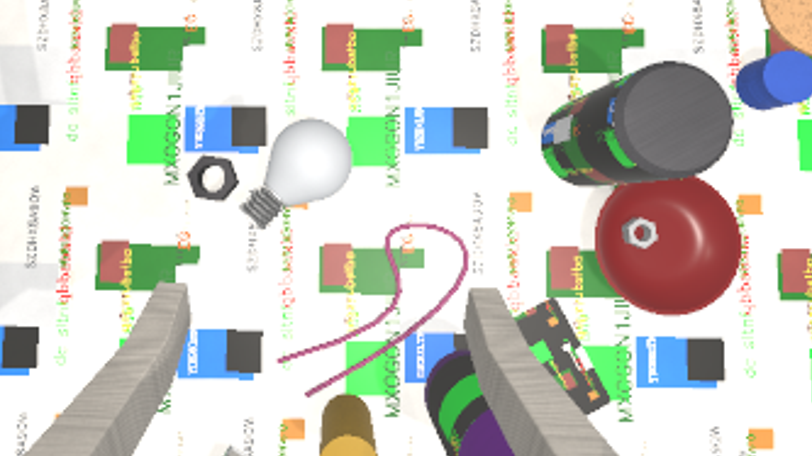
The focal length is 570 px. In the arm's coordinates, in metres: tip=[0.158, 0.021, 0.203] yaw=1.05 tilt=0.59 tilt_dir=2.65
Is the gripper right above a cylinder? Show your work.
Cylinder: pixel (347, 447)
Spot straight below the gripper: (334, 240)
Gap right in the picture ≈ 0.010 m
Gap up in the picture ≈ -0.120 m
Picture right, in the arm's axes = (cos(yaw), sin(yaw)) = (cos(1.05), sin(1.05)) = (0.498, 0.867)
Picture up, in the arm's axes = (-sin(yaw), cos(yaw)) = (-0.867, 0.498)
Move = gap right × picture right + gap up × picture up = 0.010 × (0.498, 0.867) + (-0.120) × (-0.867, 0.498) = (0.109, -0.051) m
Goal = tip + move = (0.158, 0.021) + (0.109, -0.051) = (0.267, -0.030) m
Distance to move = √(0.109² + (-0.051)²) = 0.120 m
Lined up (within 0.02 m)? 0.120 ≥ 0.02, so no
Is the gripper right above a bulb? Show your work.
Bulb: pixel (301, 169)
Spot straight below the gripper: (334, 240)
Gap right in the picture ≈ -0.023 m
Gap up in the picture ≈ 0.049 m
Picture right, in the arm's axes = (cos(yaw), sin(yaw)) = (cos(1.05), sin(1.05)) = (0.498, 0.867)
Picture up, in the arm's axes = (-sin(yaw), cos(yaw)) = (-0.867, 0.498)
Move = gap right × picture right + gap up × picture up = -0.023 × (0.498, 0.867) + 0.049 × (-0.867, 0.498) = (-0.054, 0.004) m
Goal = tip + move = (0.158, 0.021) + (-0.054, 0.004) = (0.104, 0.025) m
Distance to move = √((-0.054)² + 0.004²) = 0.054 m
Lined up (within 0.02 m)? 0.054 ≥ 0.02, so no
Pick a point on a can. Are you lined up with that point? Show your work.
Can: pixel (640, 128)
Spot straight below the gripper: (334, 240)
Gap right in the picture ≈ 0.167 m
Gap up in the picture ≈ 0.070 m
Picture right, in the arm's axes = (cos(yaw), sin(yaw)) = (cos(1.05), sin(1.05)) = (0.498, 0.867)
Picture up, in the arm's axes = (-sin(yaw), cos(yaw)) = (-0.867, 0.498)
Move = gap right × picture right + gap up × picture up = 0.167 × (0.498, 0.867) + 0.070 × (-0.867, 0.498) = (0.022, 0.180) m
Goal = tip + move = (0.158, 0.021) + (0.022, 0.180) = (0.180, 0.201) m
Distance to move = √(0.022² + 0.180²) = 0.181 m
Lined up (within 0.02 m)? 0.181 ≥ 0.02, so no
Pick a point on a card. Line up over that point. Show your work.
Card: pixel (562, 354)
Spot straight below the gripper: (334, 240)
Gap right in the picture ≈ 0.169 m
Gap up in the picture ≈ -0.081 m
Picture right, in the arm's axes = (cos(yaw), sin(yaw)) = (cos(1.05), sin(1.05)) = (0.498, 0.867)
Picture up, in the arm's axes = (-sin(yaw), cos(yaw)) = (-0.867, 0.498)
Move = gap right × picture right + gap up × picture up = 0.169 × (0.498, 0.867) + (-0.081) × (-0.867, 0.498) = (0.154, 0.106) m
Goal = tip + move = (0.158, 0.021) + (0.154, 0.106) = (0.312, 0.127) m
Distance to move = √(0.154² + 0.106²) = 0.187 m
Lined up before moving (within 0.02 m)? 0.187 ≥ 0.02, so no
